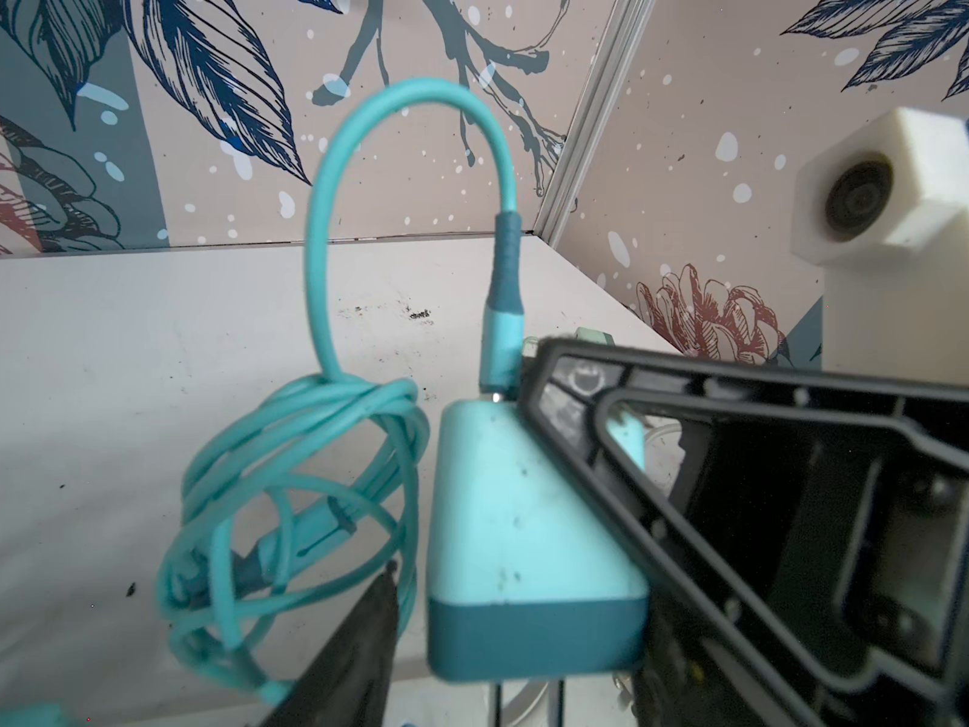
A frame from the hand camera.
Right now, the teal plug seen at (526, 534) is 33 mm from the gripper tips.
